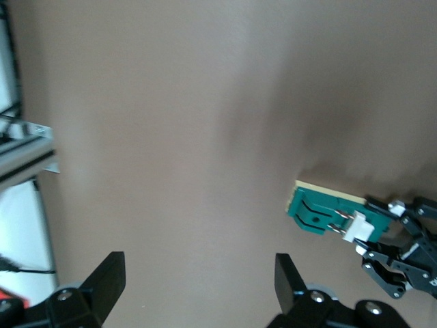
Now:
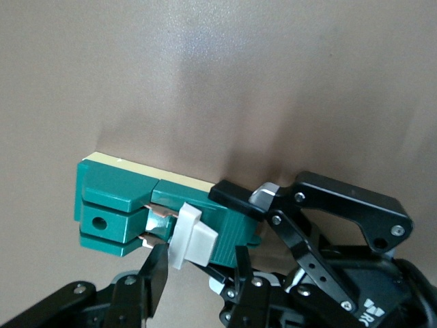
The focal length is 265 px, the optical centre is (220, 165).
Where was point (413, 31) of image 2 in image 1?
out of view
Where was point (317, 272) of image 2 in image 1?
[426, 246]
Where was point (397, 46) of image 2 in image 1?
out of view
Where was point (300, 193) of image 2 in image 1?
[421, 210]
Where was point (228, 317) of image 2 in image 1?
[368, 266]
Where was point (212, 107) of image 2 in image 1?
[367, 161]
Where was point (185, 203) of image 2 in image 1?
[355, 211]
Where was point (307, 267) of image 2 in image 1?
[421, 244]
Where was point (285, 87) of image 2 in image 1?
[411, 152]
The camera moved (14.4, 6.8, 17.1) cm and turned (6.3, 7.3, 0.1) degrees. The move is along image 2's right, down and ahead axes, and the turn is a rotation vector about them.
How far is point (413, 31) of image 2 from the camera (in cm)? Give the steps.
Match in image 1: out of view, so can't triangulate
Estimated depth: about 14.5 cm
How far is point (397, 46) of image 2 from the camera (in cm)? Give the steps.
Match in image 1: out of view, so can't triangulate
Estimated depth: about 14.8 cm
